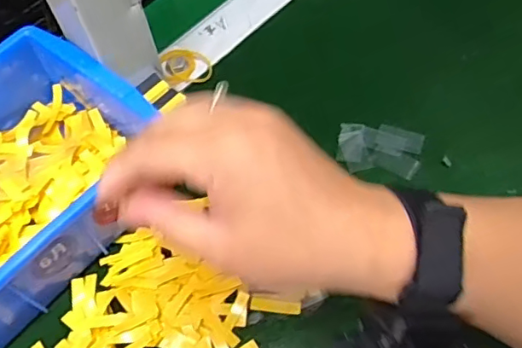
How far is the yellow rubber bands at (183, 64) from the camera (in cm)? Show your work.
Edges: (160, 66), (212, 67)
True size ≈ 4.1 cm
Apparent size = sqrt((212 - 160)^2 + (67 - 66)^2) = 52 px
Focal length ≈ 530 px
Depth = focal length * true size / apparent size = 530 * 4.1 / 52 = 41.8 cm
